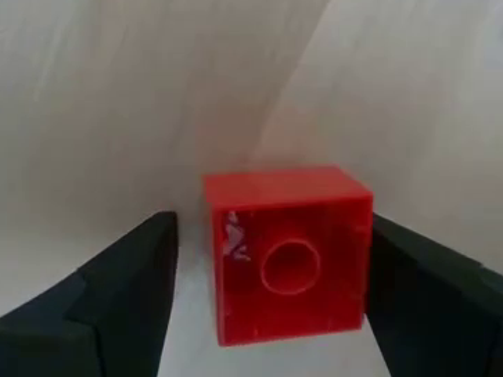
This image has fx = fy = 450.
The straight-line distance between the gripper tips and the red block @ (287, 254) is 1.7 cm.
